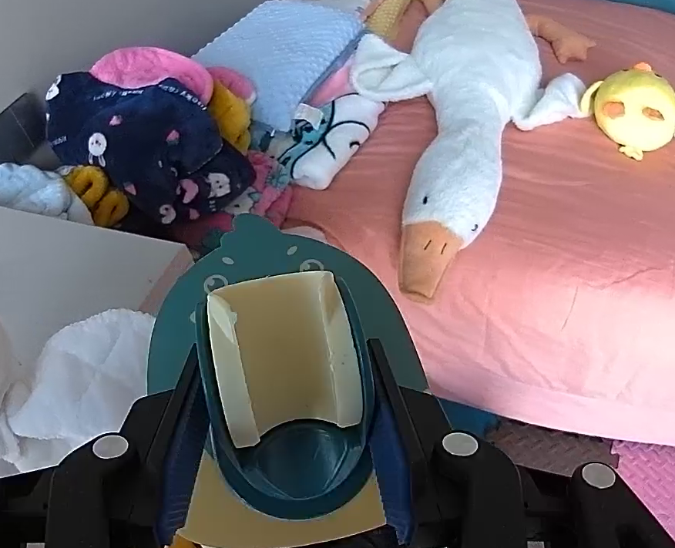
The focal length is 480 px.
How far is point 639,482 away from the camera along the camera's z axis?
77.8cm

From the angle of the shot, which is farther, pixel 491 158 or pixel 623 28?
pixel 623 28

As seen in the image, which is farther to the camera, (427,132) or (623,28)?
(623,28)

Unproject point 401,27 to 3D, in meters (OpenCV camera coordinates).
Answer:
(0.195, -0.681, 1.187)

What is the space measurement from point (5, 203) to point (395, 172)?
2.068 ft

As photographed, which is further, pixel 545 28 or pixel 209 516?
pixel 545 28

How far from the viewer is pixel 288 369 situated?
90 mm

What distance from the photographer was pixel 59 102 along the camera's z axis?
1.934 ft

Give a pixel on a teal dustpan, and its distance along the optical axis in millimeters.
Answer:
(287, 376), 90 millimeters

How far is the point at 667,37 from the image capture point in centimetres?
102.4

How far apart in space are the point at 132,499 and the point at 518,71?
3.008ft

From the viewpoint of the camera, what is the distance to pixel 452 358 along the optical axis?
2.651ft

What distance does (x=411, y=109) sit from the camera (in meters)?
0.902

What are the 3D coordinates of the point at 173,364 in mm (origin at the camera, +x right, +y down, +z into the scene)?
(-46, 26, 126)

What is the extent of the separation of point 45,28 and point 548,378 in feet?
3.454

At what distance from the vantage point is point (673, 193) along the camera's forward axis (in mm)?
675

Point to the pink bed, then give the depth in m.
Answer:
(634, 260), 0.615 m

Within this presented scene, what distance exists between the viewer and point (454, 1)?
902mm

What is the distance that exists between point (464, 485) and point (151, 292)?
0.996ft
